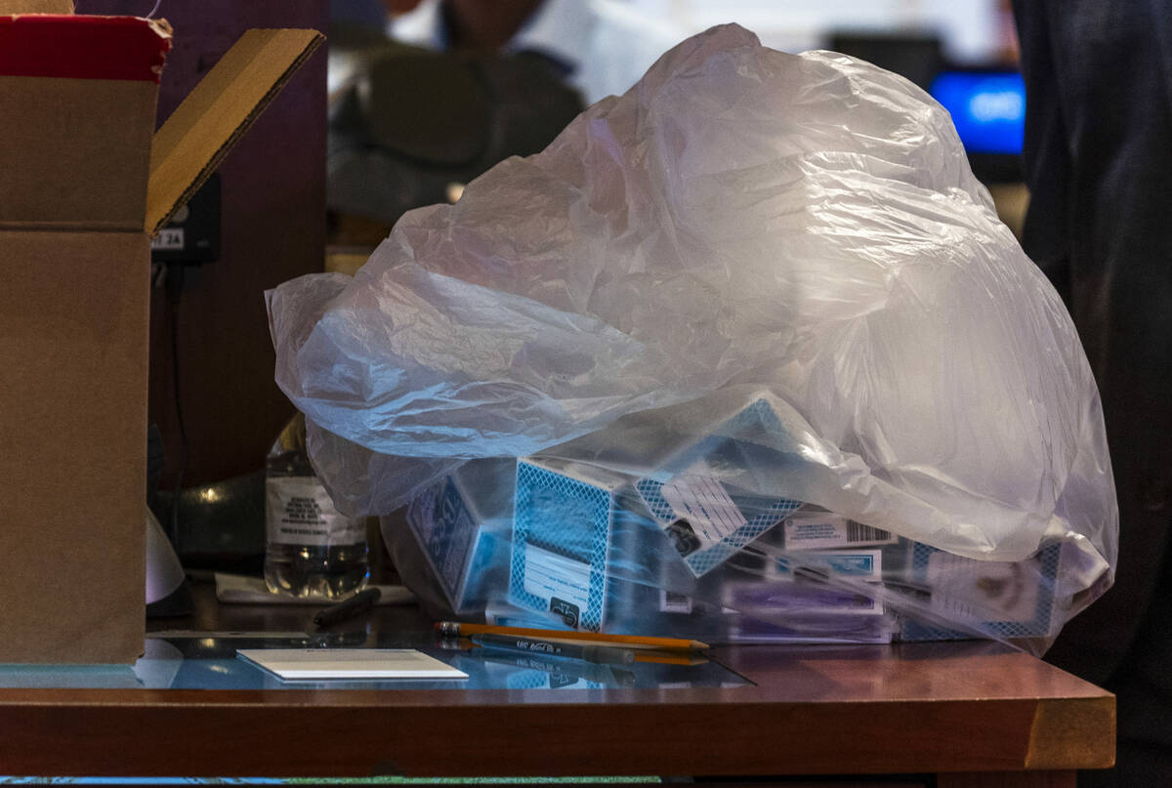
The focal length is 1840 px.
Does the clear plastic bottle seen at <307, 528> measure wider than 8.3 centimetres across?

no

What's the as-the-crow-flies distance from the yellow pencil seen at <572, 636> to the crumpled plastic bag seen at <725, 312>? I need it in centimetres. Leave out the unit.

19.3

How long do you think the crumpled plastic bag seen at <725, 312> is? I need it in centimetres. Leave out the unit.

44.0

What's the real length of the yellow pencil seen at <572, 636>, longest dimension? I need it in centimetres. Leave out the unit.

14.4

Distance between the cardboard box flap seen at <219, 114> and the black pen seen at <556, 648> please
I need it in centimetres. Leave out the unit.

33.7

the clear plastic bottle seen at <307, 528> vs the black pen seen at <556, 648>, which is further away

clear plastic bottle

